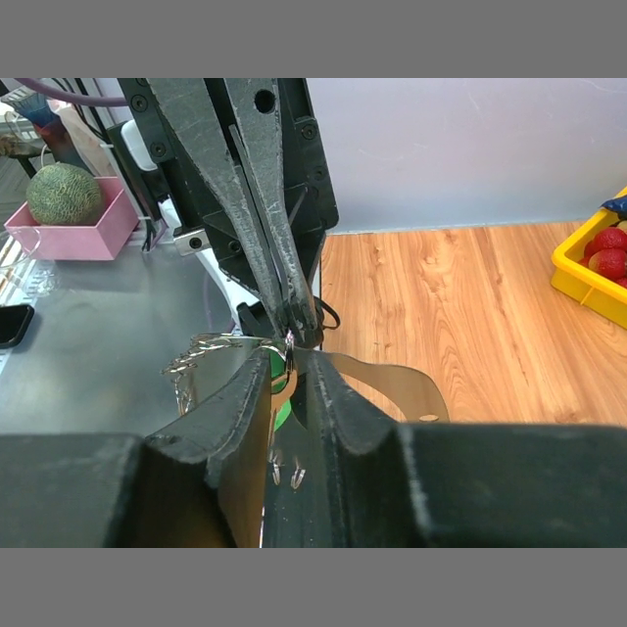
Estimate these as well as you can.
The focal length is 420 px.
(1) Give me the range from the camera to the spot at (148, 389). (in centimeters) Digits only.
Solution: 55.3
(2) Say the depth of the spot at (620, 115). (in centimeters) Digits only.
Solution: 59.5
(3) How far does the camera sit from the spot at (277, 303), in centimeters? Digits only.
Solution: 13.4
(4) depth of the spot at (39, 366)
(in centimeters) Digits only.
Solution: 58.7
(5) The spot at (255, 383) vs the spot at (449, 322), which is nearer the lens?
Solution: spot at (255, 383)
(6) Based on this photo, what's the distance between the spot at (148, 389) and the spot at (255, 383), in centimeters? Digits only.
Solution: 49.8
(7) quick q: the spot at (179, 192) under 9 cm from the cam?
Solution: No
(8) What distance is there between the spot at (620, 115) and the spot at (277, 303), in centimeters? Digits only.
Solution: 68.6
